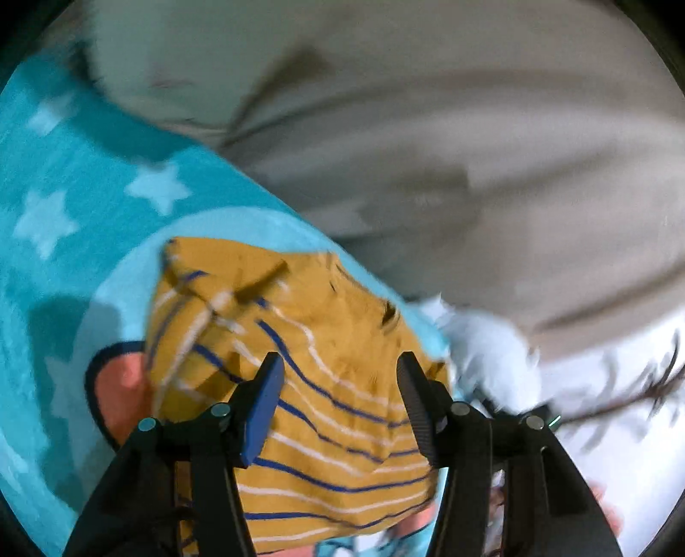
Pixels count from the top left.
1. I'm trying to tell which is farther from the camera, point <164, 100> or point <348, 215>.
Point <348, 215> is more distant.
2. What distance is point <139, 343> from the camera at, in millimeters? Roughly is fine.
It's roughly 139 mm from the lens.
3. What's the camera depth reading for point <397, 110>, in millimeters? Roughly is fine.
Estimated at 197 mm.
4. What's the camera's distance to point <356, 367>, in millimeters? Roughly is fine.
Its depth is about 282 mm.
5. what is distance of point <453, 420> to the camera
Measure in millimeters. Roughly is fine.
That's 71 mm.
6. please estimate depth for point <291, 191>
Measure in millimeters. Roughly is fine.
Depth: 314 mm.
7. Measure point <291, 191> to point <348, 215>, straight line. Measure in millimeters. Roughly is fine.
I get 82 mm.
